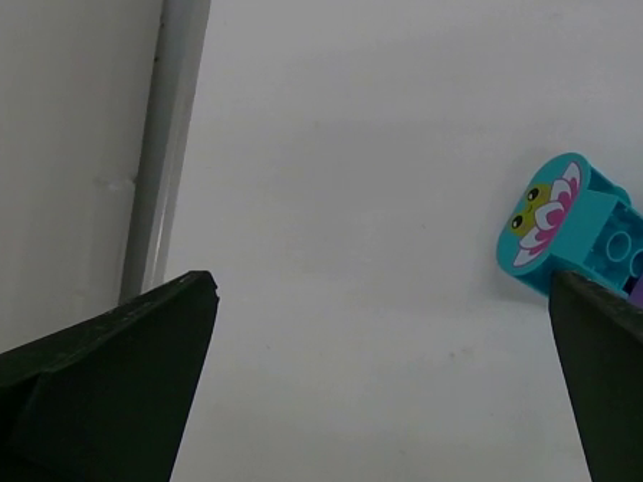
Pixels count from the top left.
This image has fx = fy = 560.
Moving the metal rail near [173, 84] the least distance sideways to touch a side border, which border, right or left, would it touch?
left
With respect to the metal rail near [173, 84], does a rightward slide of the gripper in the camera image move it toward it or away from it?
away from it
